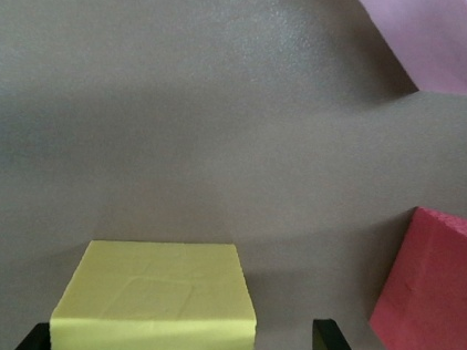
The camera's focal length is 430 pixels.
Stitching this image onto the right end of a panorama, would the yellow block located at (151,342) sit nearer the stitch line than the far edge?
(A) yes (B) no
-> A
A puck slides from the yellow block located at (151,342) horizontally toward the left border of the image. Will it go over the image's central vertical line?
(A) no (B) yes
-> A
